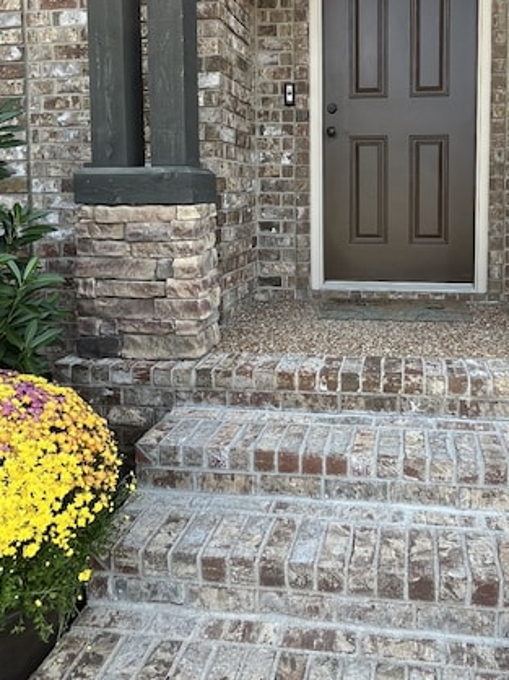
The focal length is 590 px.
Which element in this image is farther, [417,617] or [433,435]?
[433,435]

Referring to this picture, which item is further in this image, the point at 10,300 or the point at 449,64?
the point at 449,64

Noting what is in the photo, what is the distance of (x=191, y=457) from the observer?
1.86 metres

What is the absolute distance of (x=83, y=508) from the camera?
1.56 metres

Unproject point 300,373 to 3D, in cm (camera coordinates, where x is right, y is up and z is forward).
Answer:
(16, -9, 199)

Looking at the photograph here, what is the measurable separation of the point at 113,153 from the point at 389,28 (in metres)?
1.51

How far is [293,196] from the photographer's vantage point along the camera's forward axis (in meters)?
2.87

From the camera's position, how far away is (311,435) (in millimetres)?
1851

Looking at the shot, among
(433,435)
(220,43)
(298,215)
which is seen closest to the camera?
(433,435)

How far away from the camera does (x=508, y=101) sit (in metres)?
2.49

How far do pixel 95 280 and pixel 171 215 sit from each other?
365 millimetres

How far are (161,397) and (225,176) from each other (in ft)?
3.09

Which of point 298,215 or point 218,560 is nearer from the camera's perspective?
point 218,560

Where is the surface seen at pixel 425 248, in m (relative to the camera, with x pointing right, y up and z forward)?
(0.86, 0.47, 2.85)

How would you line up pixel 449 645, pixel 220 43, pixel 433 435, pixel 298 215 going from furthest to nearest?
pixel 298 215, pixel 220 43, pixel 433 435, pixel 449 645

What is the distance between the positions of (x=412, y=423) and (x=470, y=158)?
148 cm

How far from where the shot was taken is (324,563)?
156 cm

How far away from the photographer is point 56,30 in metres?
2.52

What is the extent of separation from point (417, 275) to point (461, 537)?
1570 millimetres

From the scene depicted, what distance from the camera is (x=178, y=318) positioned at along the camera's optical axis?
6.99ft

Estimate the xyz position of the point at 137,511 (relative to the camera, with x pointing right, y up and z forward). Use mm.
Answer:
(-306, -450, 1836)

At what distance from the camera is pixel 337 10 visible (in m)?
2.65

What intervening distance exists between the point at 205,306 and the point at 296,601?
1.00 m
